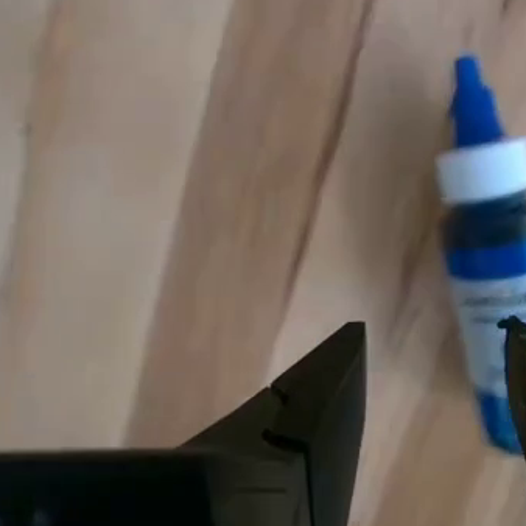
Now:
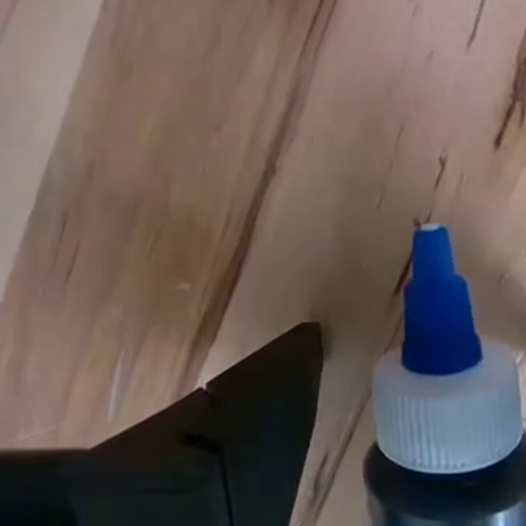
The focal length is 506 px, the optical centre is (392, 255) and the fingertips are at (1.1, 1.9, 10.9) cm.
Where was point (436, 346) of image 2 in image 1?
[476, 128]
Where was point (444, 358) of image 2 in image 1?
[482, 133]
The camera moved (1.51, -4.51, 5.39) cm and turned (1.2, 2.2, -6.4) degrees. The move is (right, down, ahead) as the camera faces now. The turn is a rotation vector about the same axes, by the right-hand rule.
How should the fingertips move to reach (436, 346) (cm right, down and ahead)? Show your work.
Match in image 1: (476, 128)
Lens distortion: small
Without the rotation = (476, 128) rotated by (-1.2, -2.2, 6.4) degrees = (469, 149)
Shift in y = 149 - 346 = -197 px
Pixels from centre = 149 - 255 = -106 px
Depth = (focal length * move down - pixels from centre * move ahead) / shift = (506 * (-4.51) - (-106) * 5.39) / (-197) = (-2282.06 - (-571.34)) / (-197) = -1710.72 / (-197) = 8.7 cm
Right of the camera = (x - centre x) * depth / focal length = (436 - 392) * 8.7 / 506 = 0.8 cm
Down from the camera = (y - centre y) * depth / focal length = (346 - 255) * 8.7 / 506 = 1.6 cm
Offset = (right, down, depth) - fingertips = (0.8, 1.6, 8.7) - (1.1, 1.9, 10.9) = (-0.3, -0.3, -2.2) cm
Between the fingers? maybe
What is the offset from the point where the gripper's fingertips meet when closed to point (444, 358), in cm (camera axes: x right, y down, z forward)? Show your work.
Match in image 1: (482, 133)
Lens distortion: small
Without the rotation = (482, 133) rotated by (-1.2, -2.2, 6.4) degrees = (474, 154)
Shift in y = 154 - 358 = -204 px
Pixels from centre = 154 - 255 = -101 px
Depth = (focal length * move down - pixels from centre * move ahead) / shift = (506 * (-4.51) - (-101) * 5.39) / (-204) = (-2282.06 - (-544.39)) / (-204) = -1737.67 / (-204) = 8.5 cm
Right of the camera = (x - centre x) * depth / focal length = (444 - 392) * 8.5 / 506 = 0.9 cm
Down from the camera = (y - centre y) * depth / focal length = (358 - 255) * 8.5 / 506 = 1.7 cm
Offset = (right, down, depth) - fingertips = (0.9, 1.7, 8.5) - (1.1, 1.9, 10.9) = (-0.2, -0.2, -2.4) cm
Between the fingers? yes
